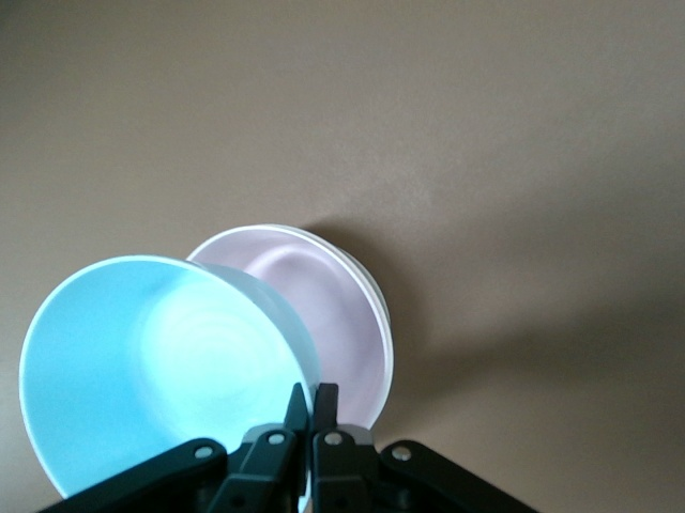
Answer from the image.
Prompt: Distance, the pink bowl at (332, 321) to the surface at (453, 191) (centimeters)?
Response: My estimate is 9.8 centimetres.

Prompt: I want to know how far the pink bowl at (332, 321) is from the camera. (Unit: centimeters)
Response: The depth is 23.8 centimetres.

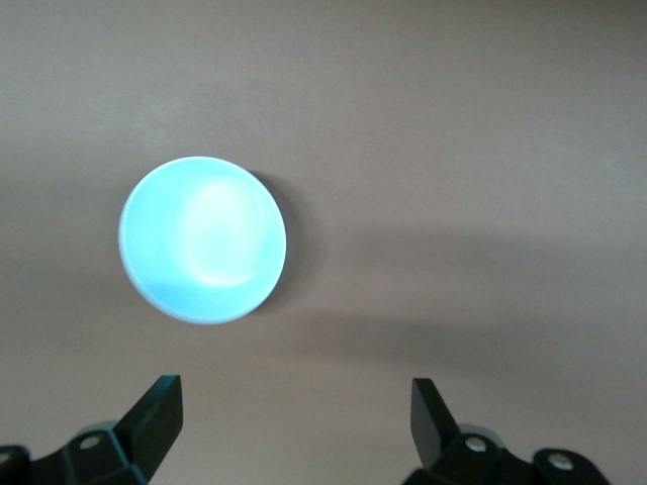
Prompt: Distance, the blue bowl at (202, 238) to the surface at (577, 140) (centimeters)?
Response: My estimate is 30.7 centimetres.

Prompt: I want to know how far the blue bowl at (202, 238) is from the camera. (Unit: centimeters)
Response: The depth is 31.9 centimetres.

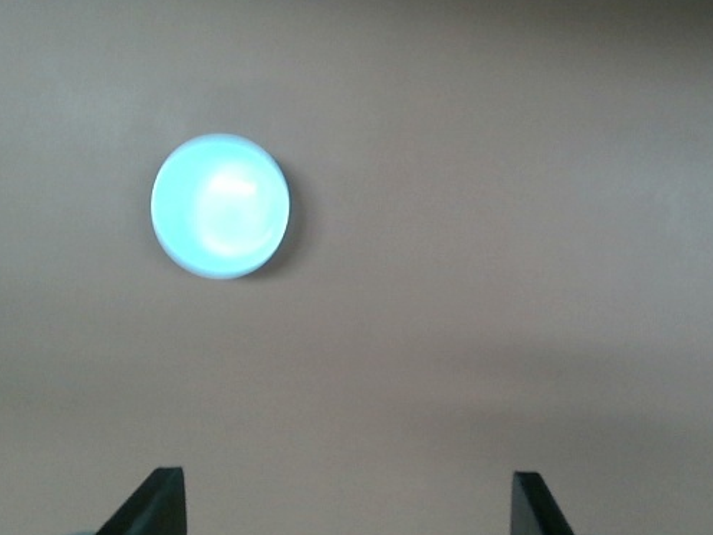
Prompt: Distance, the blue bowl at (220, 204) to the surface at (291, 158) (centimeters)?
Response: My estimate is 7.9 centimetres.

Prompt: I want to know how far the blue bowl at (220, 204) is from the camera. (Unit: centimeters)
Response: The depth is 53.5 centimetres.

